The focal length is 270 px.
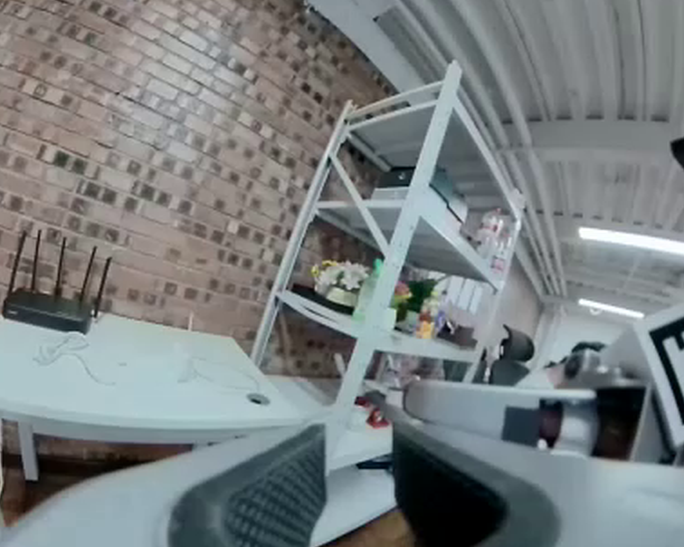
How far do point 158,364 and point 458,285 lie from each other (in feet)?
8.050

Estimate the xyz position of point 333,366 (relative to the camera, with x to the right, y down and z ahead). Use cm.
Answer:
(-4.7, 53.8, 150.8)

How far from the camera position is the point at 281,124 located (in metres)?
1.081

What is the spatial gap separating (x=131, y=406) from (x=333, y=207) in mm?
954

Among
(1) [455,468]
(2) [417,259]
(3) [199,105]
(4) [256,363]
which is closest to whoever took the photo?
(1) [455,468]

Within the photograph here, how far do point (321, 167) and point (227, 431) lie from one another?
42.23 inches

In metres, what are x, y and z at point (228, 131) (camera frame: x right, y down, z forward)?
(-0.435, -0.554, 0.955)

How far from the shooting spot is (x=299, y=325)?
1.314 metres

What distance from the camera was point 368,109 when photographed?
1086mm

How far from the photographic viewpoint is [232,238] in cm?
104.9

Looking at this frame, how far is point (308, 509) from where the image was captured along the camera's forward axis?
8.9cm

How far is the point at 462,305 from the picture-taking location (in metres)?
2.558

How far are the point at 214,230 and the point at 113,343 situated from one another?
0.541 m

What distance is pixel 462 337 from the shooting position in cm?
126.4

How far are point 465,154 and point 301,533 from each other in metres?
1.265

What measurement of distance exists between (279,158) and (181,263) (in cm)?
58.5

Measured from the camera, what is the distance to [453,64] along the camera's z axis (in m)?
0.784

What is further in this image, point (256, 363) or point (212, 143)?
point (256, 363)

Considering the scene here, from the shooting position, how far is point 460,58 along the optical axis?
4.221 ft

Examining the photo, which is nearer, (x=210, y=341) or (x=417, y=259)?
(x=210, y=341)

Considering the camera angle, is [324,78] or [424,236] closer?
[424,236]

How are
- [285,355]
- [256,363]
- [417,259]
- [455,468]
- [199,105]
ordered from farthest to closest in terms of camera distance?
1. [417,259]
2. [285,355]
3. [256,363]
4. [199,105]
5. [455,468]

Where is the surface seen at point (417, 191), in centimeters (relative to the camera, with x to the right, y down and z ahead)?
(21.4, -23.8, 75.3)
